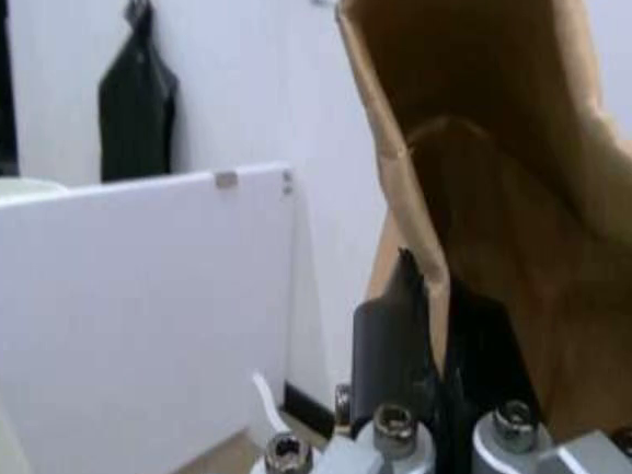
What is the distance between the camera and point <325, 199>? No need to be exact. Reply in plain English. The distance from the camera to point <325, 199> is 106 cm.
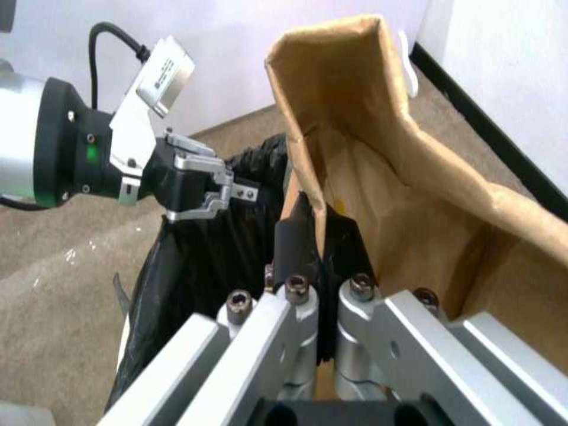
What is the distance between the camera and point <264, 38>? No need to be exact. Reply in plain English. The distance from the camera to point <264, 38> is 74 cm.
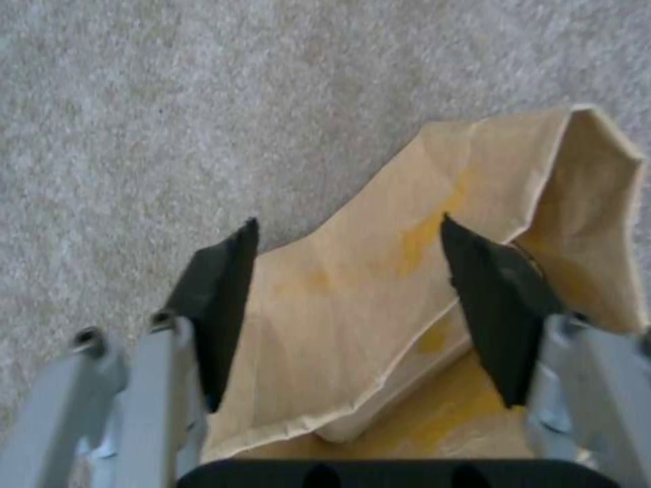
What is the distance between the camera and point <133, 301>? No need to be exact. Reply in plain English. The distance from the camera to point <133, 301> is 21 cm.
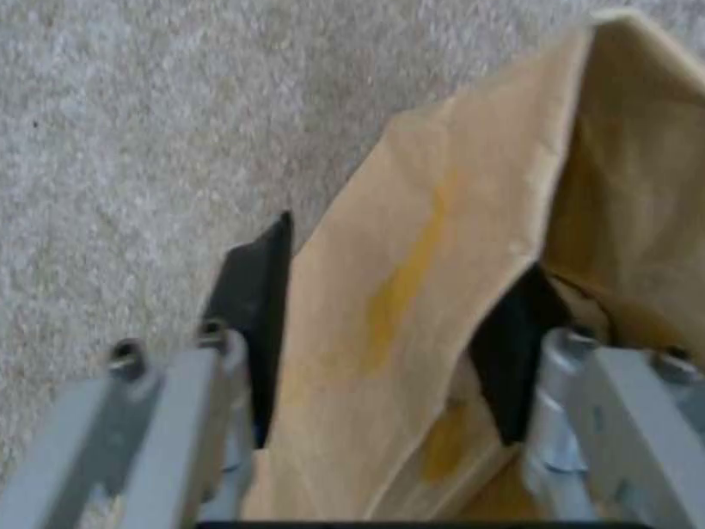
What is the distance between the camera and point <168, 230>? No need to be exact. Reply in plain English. The distance from the camera to point <168, 230> is 15 cm.
